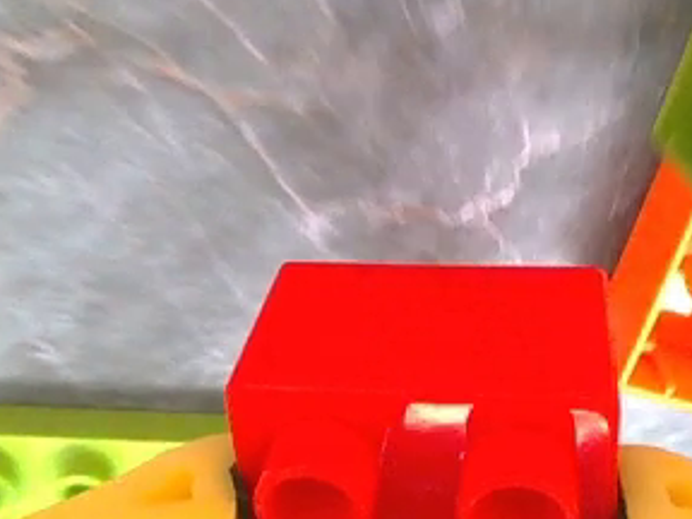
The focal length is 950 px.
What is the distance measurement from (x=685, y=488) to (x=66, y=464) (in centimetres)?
11.1

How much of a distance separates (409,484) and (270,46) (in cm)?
8.4

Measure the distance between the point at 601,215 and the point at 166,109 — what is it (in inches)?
2.79

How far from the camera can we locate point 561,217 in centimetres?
15.0

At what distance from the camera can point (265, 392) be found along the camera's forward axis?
7.7cm

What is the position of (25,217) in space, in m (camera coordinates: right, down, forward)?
(-0.051, -0.007, 0.157)

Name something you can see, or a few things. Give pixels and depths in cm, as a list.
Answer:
- red brick (424, 469): 7.6 cm

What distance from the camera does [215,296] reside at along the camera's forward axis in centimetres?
16.0

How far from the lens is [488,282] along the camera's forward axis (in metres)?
0.088

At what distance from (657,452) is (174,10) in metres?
0.095

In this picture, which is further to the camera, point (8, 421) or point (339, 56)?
point (8, 421)

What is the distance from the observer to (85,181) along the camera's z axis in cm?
15.4

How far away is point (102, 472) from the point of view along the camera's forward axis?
0.163 m

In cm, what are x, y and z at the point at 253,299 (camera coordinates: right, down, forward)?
(-1.5, 0.6, 16.0)

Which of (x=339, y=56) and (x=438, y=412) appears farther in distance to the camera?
(x=339, y=56)

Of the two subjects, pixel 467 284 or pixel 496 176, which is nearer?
pixel 467 284

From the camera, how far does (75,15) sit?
143 millimetres

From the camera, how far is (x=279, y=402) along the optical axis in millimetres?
77
